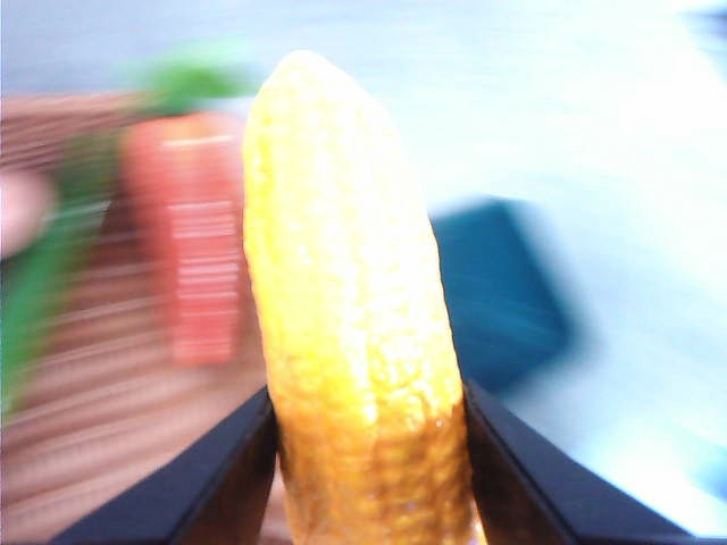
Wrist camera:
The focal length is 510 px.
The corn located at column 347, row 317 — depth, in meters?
It's 0.092 meters away.
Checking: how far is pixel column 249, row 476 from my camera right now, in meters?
It's 0.097 meters away.
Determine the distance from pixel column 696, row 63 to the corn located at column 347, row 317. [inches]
Approximately 33.2 inches.
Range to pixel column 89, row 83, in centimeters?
It's roughly 34.9 centimeters from the lens.
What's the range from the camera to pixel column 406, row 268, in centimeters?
Around 10.0 centimeters.
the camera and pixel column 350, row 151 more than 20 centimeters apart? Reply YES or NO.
NO
